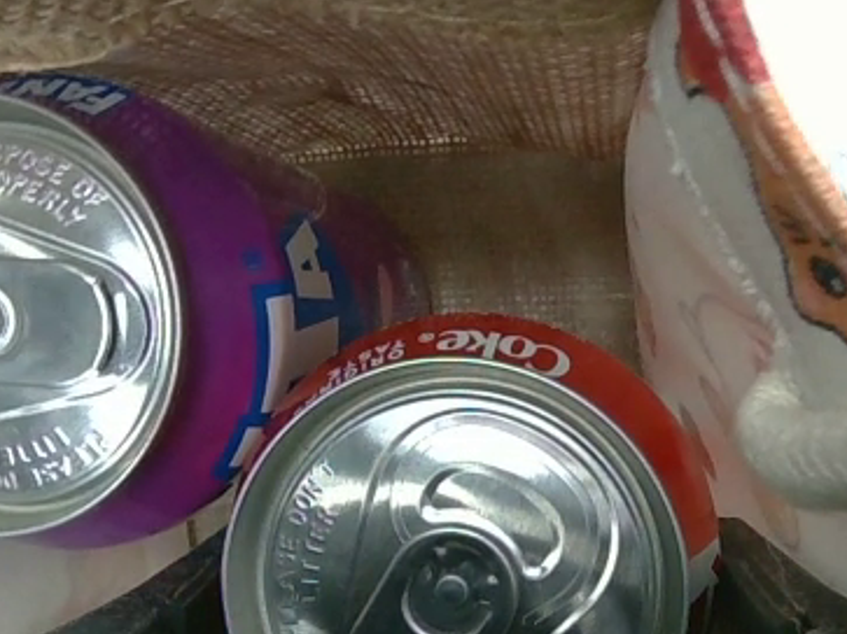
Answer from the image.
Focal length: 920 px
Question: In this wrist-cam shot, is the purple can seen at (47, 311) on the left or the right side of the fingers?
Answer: That's left.

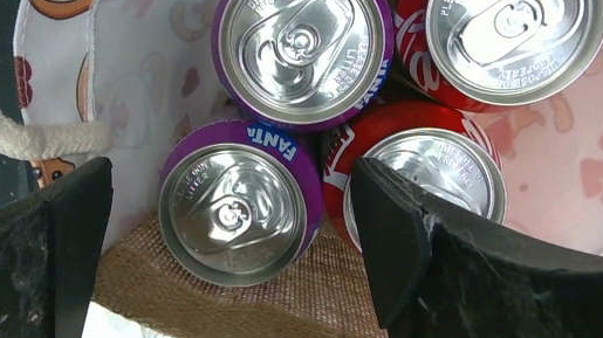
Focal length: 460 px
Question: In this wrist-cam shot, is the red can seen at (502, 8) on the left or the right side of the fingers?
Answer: That's right.

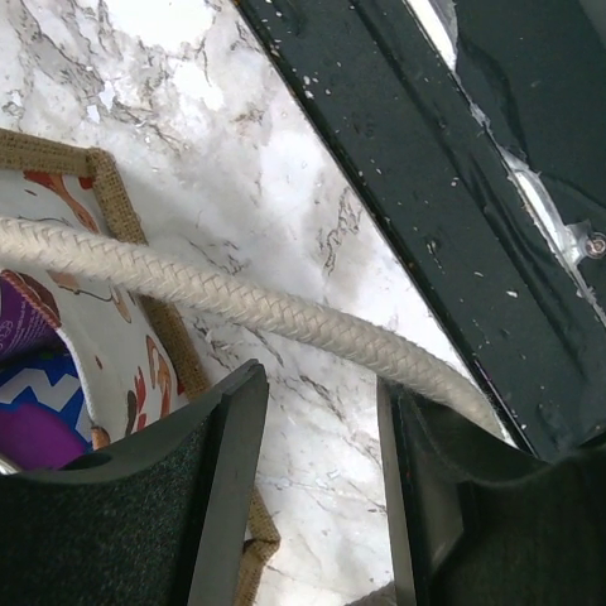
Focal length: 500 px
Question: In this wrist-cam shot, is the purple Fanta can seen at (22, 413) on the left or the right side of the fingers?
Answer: That's left.

